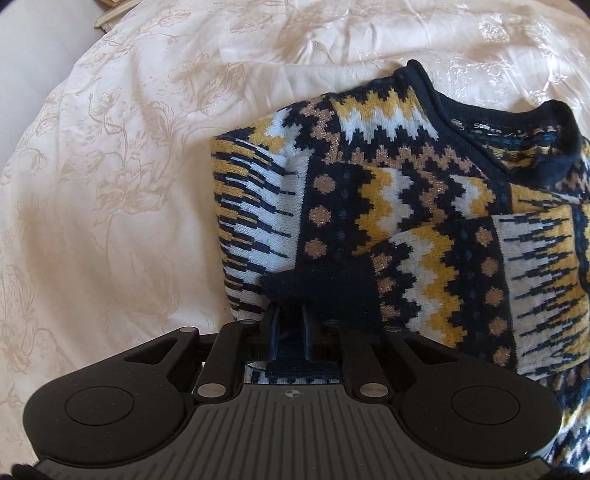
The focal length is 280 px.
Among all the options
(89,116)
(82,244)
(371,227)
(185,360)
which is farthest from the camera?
(89,116)

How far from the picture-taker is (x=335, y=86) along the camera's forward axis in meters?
0.18

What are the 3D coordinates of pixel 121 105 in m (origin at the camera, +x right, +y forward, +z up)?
(-0.195, 0.239, 0.161)

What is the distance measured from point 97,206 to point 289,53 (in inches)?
8.67

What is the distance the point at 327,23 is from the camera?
21.1 centimetres

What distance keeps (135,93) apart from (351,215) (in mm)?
275

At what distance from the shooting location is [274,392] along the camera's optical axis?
6.1 centimetres

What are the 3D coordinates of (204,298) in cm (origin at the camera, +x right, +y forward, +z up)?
(-5.3, 15.6, -3.1)

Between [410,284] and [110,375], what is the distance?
0.454ft

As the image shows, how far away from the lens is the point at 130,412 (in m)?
0.05

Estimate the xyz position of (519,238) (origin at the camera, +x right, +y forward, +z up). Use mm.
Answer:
(142, 128, 5)

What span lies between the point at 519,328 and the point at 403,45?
0.26 m

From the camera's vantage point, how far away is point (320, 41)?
19.7 cm

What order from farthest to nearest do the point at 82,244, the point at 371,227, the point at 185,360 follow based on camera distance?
the point at 82,244 > the point at 371,227 > the point at 185,360

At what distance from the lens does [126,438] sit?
3.8 cm

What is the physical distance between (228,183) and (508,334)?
182mm

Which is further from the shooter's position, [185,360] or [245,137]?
[245,137]

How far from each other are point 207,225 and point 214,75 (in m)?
0.15

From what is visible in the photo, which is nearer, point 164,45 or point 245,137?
point 245,137

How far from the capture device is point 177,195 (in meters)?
0.18

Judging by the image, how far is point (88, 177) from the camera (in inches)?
8.27

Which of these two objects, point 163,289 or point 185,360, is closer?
point 185,360

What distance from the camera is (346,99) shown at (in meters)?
0.17
